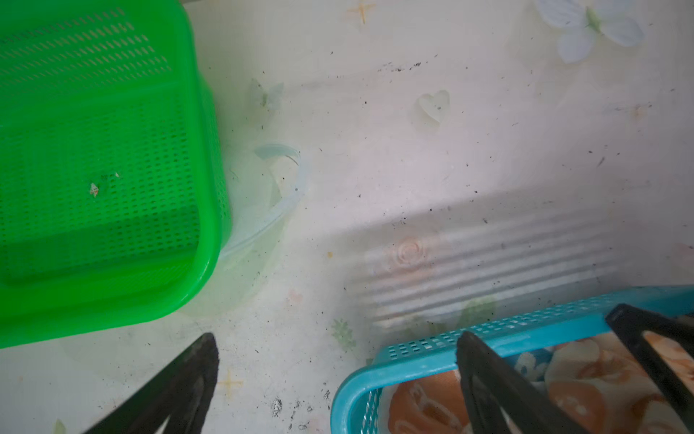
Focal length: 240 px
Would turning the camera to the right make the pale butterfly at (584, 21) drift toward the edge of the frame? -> no
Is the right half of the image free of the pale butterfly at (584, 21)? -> no
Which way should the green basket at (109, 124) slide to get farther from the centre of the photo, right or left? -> left
